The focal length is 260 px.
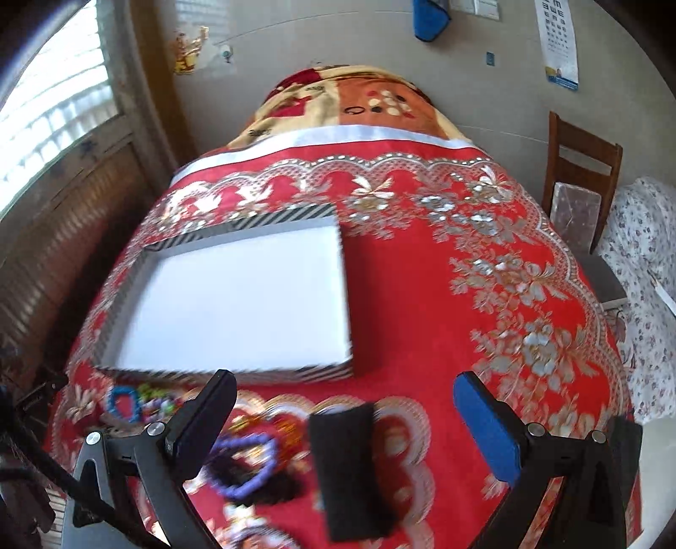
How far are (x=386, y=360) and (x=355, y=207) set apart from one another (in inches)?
9.78

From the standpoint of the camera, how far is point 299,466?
177mm

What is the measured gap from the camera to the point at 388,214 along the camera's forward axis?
1.185ft

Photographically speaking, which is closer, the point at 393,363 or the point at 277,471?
the point at 277,471

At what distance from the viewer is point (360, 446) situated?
0.527 feet

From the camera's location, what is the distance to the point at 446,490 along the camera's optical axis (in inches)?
5.90

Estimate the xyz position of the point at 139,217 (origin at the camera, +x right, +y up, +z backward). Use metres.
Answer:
(-0.599, 0.246, -0.580)

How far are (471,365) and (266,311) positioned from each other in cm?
21.4

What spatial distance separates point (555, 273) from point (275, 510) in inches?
16.26

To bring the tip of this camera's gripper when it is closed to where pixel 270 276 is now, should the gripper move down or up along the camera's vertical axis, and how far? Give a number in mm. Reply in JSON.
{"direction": "up", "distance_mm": 65}

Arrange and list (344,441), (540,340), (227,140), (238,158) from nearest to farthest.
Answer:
(344,441)
(540,340)
(238,158)
(227,140)

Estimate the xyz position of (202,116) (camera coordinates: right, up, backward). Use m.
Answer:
(-0.473, 0.632, -0.636)

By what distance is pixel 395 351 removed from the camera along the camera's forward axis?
231 mm

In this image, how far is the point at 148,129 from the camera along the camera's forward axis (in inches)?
20.39

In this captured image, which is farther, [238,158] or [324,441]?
[238,158]

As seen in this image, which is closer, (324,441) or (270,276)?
(324,441)

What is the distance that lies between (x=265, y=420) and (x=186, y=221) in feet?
1.395

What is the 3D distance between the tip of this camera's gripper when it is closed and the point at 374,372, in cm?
10.1

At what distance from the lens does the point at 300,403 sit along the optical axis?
211mm

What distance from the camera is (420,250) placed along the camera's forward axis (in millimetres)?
308

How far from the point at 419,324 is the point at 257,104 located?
824 millimetres

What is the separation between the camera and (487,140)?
656 millimetres

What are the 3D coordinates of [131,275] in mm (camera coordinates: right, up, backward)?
(-326, 39, -310)

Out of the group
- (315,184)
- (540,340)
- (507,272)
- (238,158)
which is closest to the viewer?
(540,340)

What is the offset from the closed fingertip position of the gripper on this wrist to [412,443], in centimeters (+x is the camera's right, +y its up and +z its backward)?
(5.7, -7.8, -5.0)

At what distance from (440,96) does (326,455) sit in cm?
88.9

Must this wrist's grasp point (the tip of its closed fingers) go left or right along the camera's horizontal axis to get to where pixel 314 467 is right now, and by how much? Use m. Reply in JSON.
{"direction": "left", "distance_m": 0.020}
